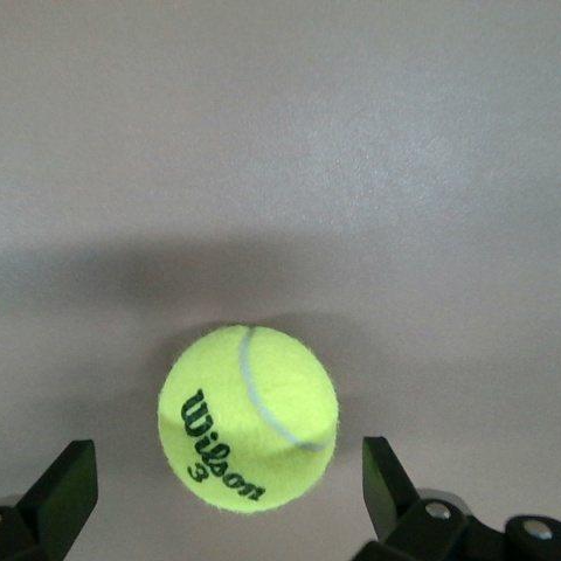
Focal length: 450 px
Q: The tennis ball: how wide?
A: 0.062 meters.
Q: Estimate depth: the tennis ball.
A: 0.144 meters.
